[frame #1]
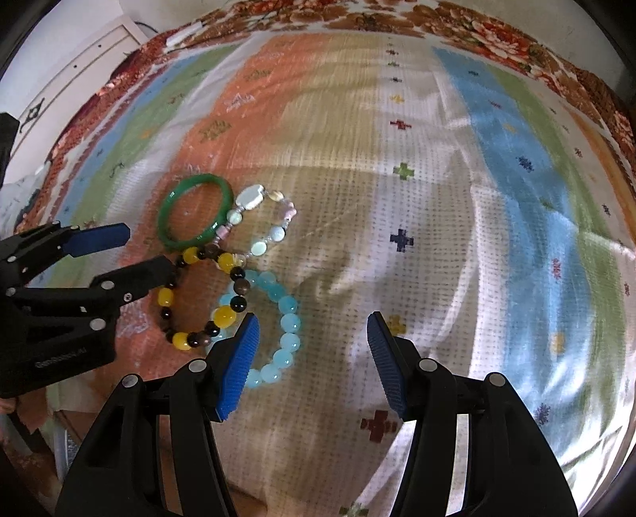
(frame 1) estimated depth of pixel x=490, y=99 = 214 mm
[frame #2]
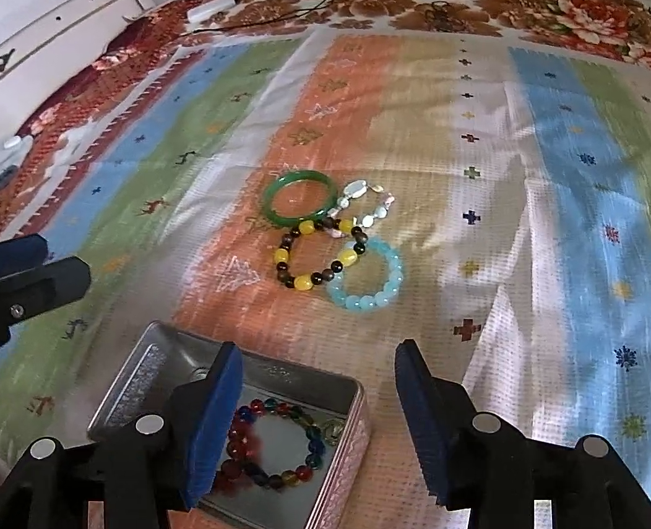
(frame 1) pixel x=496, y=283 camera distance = 129 mm
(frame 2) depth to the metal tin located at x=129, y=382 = 202 mm
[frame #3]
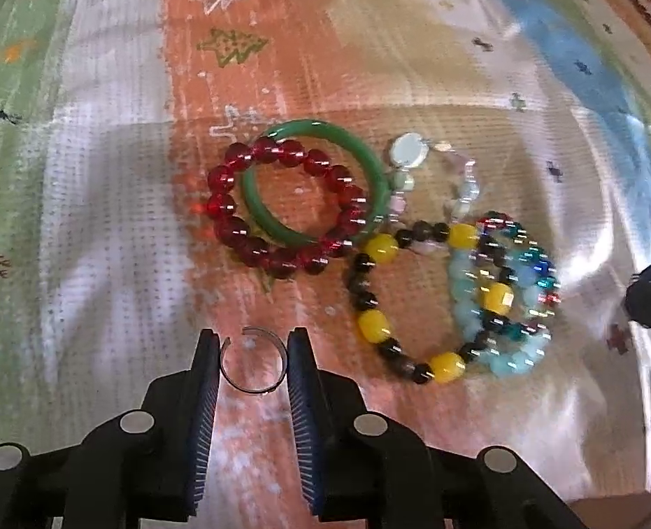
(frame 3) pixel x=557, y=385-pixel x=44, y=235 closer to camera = pixel x=44, y=235
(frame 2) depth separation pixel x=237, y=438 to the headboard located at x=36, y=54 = 469 mm
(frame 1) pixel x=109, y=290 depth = 83 mm
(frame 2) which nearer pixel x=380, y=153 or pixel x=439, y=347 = pixel x=439, y=347
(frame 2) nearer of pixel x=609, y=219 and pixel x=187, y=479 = pixel x=187, y=479
